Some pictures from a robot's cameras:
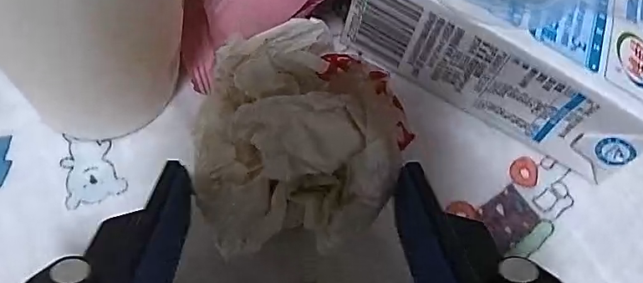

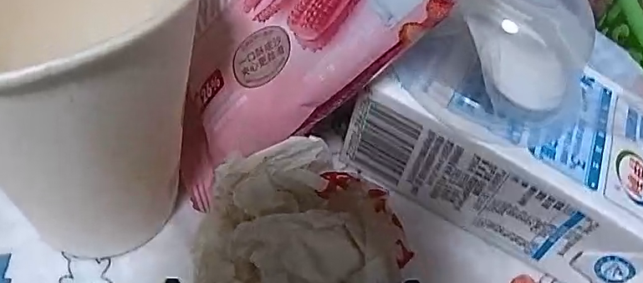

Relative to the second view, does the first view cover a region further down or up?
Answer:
down
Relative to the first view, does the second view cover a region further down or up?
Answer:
up
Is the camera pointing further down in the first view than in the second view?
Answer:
yes
